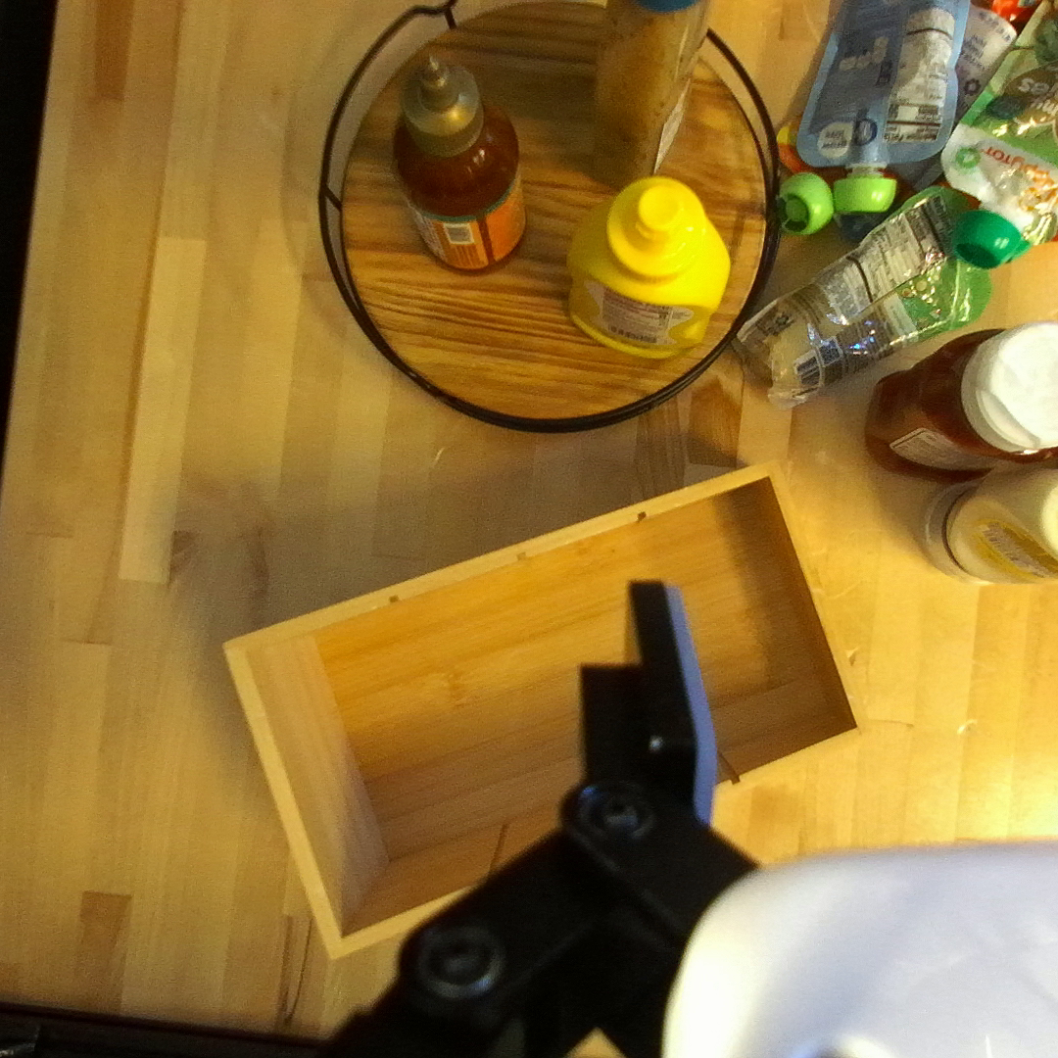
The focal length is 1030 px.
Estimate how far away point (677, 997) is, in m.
0.076
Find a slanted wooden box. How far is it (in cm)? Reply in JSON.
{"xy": [413, 685], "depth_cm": 56.2}
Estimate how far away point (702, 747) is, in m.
0.112
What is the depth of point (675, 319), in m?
0.460
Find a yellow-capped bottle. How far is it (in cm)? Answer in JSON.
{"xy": [649, 259], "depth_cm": 41.4}
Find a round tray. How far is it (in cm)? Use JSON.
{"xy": [472, 332], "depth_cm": 55.2}
